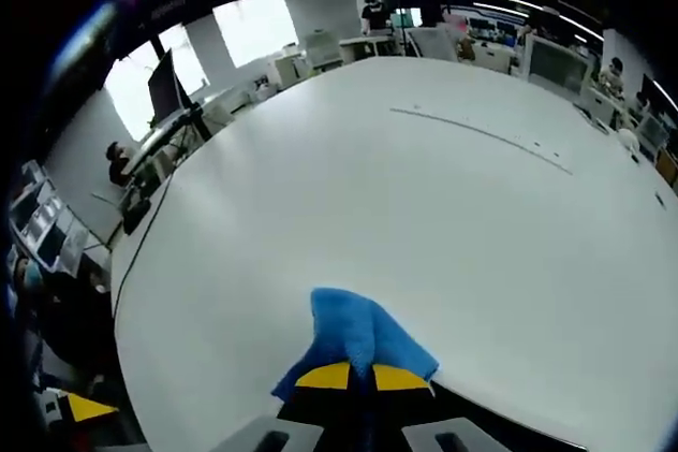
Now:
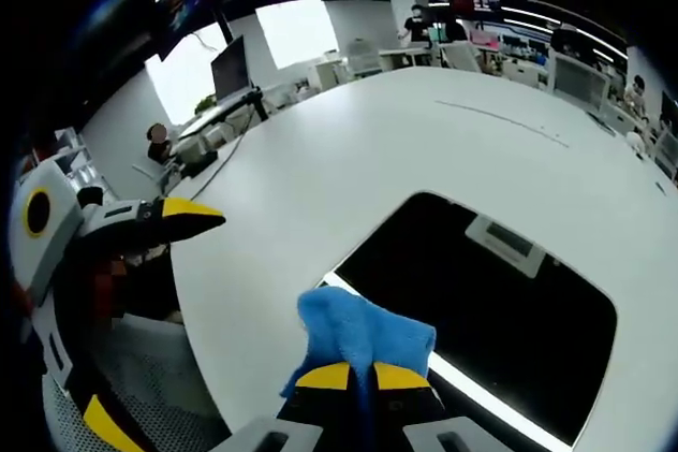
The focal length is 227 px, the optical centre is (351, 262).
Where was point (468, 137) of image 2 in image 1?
[437, 183]
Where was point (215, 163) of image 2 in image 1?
[148, 213]
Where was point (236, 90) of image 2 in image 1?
[173, 111]
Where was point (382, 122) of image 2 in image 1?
[316, 159]
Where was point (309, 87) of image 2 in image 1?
[269, 84]
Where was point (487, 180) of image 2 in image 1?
[462, 289]
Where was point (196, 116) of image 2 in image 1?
[152, 130]
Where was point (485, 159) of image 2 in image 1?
[462, 234]
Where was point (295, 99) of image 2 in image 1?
[255, 97]
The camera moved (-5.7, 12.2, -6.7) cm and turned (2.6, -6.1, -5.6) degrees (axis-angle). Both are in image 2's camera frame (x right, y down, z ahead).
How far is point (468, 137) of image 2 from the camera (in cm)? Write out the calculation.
In image 1: (437, 183)
Lens distortion: too large to triangulate
Depth ≈ 26.1 cm
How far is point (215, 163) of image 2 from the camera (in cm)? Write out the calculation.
In image 1: (148, 213)
Lens distortion: too large to triangulate
Depth ≈ 46.3 cm
